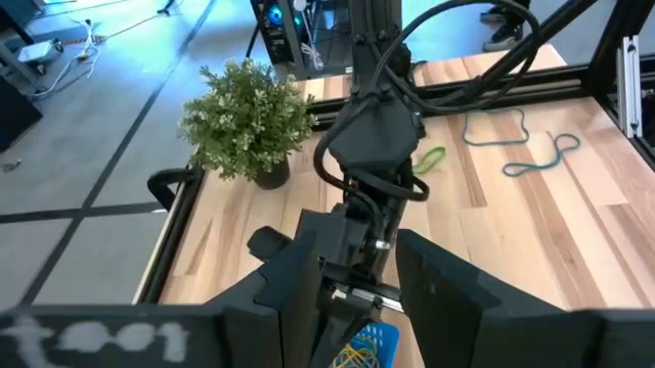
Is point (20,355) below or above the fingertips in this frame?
below
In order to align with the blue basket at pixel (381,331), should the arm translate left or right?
right
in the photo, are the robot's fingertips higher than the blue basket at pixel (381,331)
yes
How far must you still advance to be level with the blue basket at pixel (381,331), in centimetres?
18.9 cm
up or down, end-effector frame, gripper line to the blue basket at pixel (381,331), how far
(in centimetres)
down 21.7 cm
